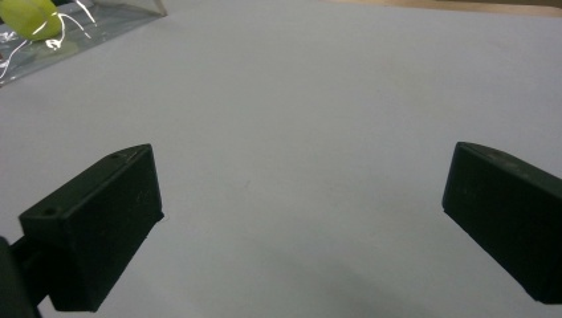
### How far back from the lens is the ball at <31, 16>?
Options: 0.624 m | 0.392 m
0.392 m

### Is the surface at <382, 282> in excess of 0.2 m from the lens?
Options: No | Yes
No

### Of the surface at <297, 228> and the surface at <35, 81>, is the latter farther from the camera?
Options: Yes | No
Yes

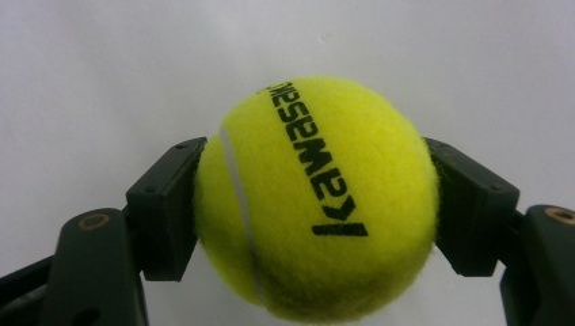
### How far back from the lens is the tennis ball at <315, 200>?
Options: 0.064 m | 0.043 m | 0.029 m
0.064 m

### Is the surface at <273, 52> in excess of 0.1 m from the lens?
Options: No | Yes
Yes

### Of the surface at <560, 50> and the surface at <137, 208>, is the latter farther from the camera?
Options: No | Yes
No

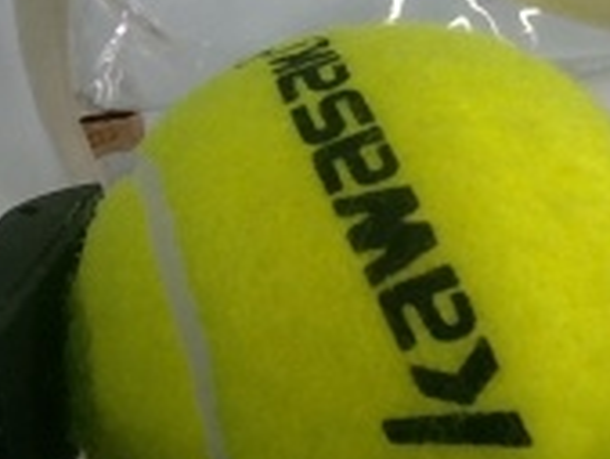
### How far back from the lens is the ball at <391, 345>?
Options: 0.040 m | 0.025 m | 0.063 m | 0.100 m
0.063 m

### Is the surface at <369, 370> in excess of 0.05 m from the lens?
Options: No | Yes
Yes

### Of the surface at <221, 45> and the surface at <539, 359>, is the latter farther from the camera?
Options: Yes | No
No

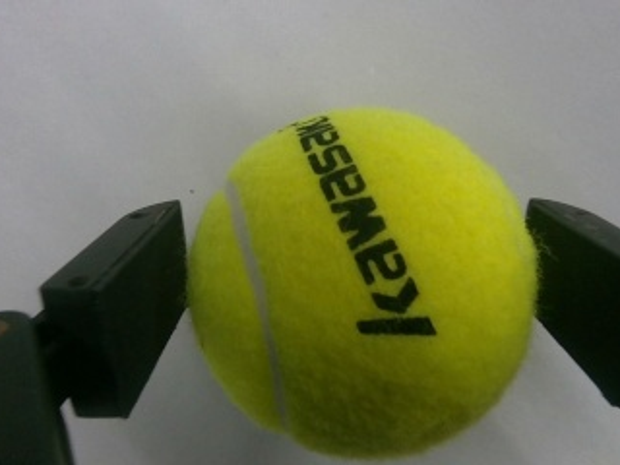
### How far back from the lens is the ball at <359, 281>?
Options: 0.032 m | 0.065 m | 0.015 m | 0.008 m
0.065 m

### Is the surface at <130, 150> in excess of 0.06 m from the lens?
Options: No | Yes
Yes

### Of the surface at <394, 95> and the surface at <433, 386>, is the latter farther from the camera?
Options: Yes | No
No

